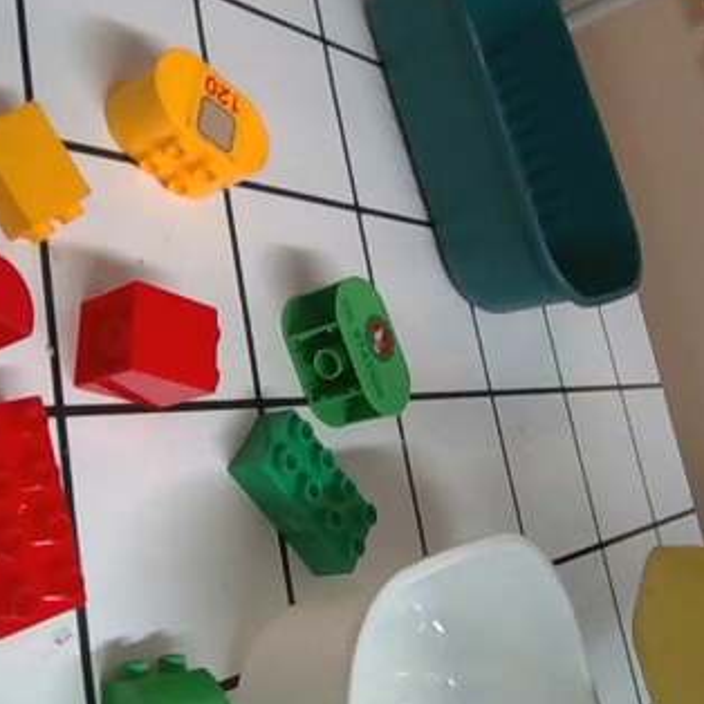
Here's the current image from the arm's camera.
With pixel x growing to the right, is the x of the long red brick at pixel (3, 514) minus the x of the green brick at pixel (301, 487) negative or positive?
negative
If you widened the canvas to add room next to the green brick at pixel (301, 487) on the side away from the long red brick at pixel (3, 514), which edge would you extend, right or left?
right
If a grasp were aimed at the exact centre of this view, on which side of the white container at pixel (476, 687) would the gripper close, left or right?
left
